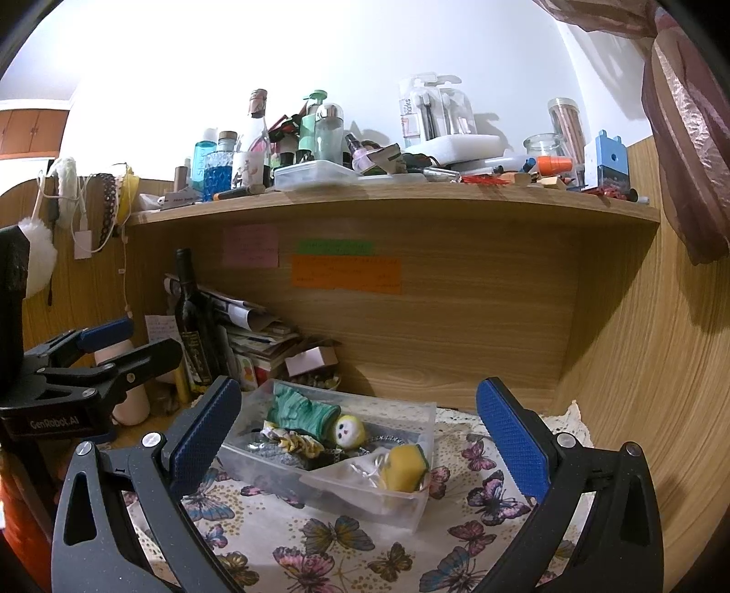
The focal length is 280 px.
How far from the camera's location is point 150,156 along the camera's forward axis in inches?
24.09

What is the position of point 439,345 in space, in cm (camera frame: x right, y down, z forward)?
(14.1, 7.4, 47.5)

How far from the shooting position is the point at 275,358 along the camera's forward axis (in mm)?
468

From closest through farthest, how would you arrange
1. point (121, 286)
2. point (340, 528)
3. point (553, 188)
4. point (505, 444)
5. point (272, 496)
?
1. point (505, 444)
2. point (553, 188)
3. point (340, 528)
4. point (272, 496)
5. point (121, 286)

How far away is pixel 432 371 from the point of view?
0.488 meters

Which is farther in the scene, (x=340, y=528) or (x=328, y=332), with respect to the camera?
(x=328, y=332)

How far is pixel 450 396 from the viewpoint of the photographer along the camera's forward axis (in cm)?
48.6

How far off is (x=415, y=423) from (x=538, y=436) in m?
0.350

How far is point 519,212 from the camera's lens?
0.906 feet

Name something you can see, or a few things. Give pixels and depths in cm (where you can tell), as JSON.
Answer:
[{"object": "butterfly cloth", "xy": [320, 548]}, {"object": "clear plastic bin", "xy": [413, 497]}, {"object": "patterned scrunchie", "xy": [297, 440], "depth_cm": 28.2}, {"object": "yellow sponge", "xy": [404, 468], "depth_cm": 22.5}, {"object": "green cloth", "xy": [301, 413], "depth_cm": 36.7}]

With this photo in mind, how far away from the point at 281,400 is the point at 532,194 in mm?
403

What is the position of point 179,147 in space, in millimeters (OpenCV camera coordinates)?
(-488, -425, 568)

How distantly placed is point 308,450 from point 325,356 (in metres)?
0.206

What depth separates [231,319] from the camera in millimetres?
448

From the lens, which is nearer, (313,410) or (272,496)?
(272,496)

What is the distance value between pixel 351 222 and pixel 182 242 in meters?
0.385

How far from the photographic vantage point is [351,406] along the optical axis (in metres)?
0.399

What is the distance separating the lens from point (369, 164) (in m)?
0.264
